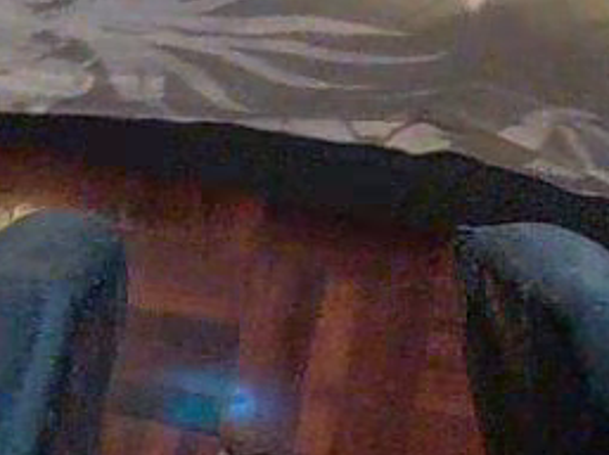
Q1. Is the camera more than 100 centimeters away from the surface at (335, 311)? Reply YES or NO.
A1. NO

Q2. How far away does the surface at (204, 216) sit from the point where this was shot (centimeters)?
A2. 69.7 centimeters

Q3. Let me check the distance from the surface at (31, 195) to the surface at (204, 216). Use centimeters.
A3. 13.2 centimeters

